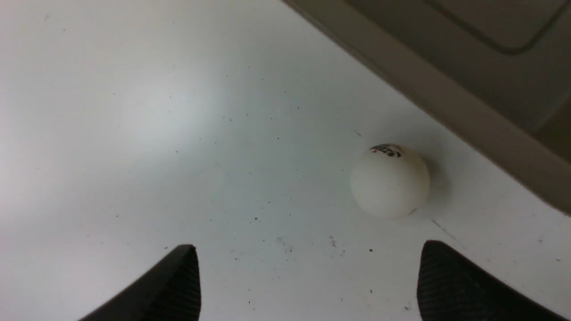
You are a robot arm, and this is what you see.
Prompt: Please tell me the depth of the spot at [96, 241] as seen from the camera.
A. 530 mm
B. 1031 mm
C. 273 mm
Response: C. 273 mm

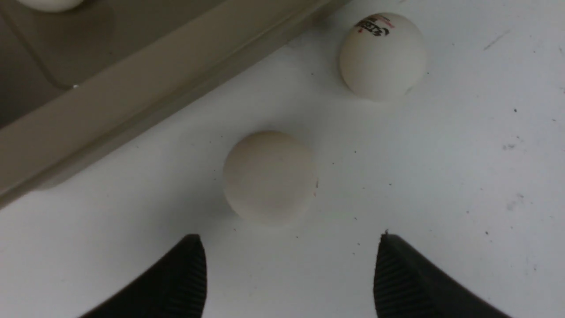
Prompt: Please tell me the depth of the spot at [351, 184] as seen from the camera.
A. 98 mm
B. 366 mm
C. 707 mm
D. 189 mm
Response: D. 189 mm

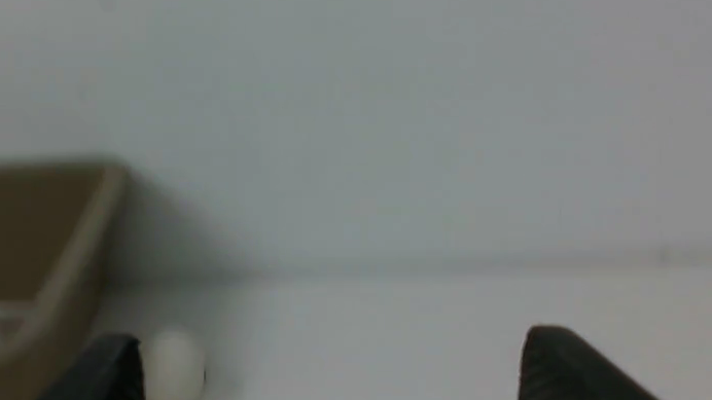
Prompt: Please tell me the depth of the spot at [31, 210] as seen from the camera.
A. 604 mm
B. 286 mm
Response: A. 604 mm

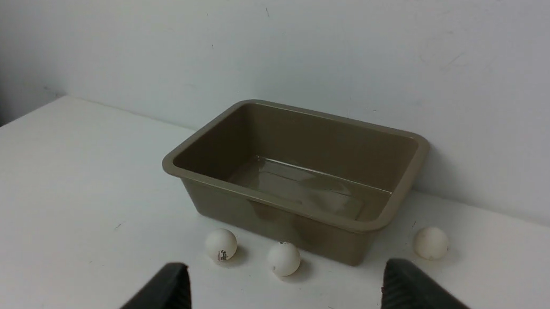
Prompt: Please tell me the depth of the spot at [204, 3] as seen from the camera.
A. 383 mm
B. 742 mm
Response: B. 742 mm

